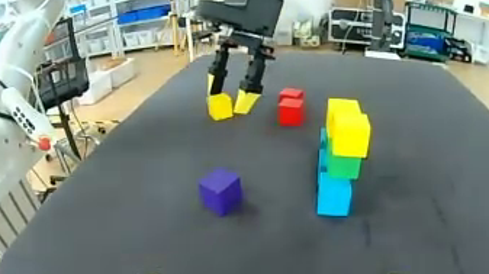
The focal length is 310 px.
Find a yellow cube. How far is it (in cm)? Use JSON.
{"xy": [350, 141], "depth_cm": 26.0}
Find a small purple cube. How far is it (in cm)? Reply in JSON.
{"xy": [221, 187], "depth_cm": 28.2}
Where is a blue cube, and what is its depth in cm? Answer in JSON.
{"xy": [333, 199], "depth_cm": 28.6}
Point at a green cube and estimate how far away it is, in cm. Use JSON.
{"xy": [343, 168], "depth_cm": 27.3}
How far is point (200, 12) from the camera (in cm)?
35.2
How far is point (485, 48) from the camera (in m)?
3.83
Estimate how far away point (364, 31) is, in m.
3.46
